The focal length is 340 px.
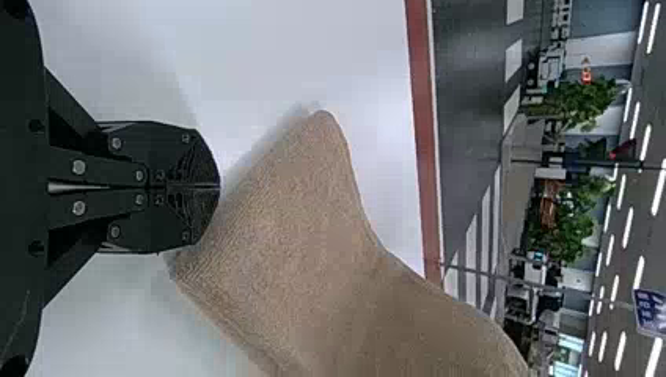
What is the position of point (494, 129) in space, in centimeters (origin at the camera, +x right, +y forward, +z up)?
(259.4, 546.5, 92.8)

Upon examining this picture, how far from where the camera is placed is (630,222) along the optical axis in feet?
30.05

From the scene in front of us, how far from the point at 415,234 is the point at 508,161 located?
6661mm

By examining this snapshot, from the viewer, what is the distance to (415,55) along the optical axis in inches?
104.82

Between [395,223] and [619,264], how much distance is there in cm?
1284.5

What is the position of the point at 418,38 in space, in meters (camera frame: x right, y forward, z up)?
(0.676, 2.680, 1.177)

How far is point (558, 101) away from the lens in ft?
25.99

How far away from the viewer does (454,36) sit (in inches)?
134.89

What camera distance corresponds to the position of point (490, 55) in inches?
190.13

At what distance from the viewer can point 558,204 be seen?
11.09 metres

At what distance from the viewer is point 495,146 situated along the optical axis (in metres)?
5.77

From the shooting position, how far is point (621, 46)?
11665mm

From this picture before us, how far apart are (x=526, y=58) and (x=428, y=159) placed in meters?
6.73

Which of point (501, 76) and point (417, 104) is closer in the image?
point (417, 104)

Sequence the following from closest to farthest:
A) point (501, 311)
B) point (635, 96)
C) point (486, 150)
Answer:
point (486, 150) < point (501, 311) < point (635, 96)

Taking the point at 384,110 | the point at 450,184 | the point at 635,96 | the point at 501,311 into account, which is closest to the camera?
the point at 384,110

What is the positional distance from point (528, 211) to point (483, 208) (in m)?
7.13

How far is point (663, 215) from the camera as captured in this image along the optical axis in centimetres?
668.9

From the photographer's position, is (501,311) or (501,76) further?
(501,311)

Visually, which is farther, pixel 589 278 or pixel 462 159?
pixel 589 278

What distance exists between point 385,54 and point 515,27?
24.513 ft

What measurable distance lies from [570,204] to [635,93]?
3.88m

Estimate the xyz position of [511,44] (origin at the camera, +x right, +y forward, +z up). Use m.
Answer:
(3.202, 6.065, 2.561)
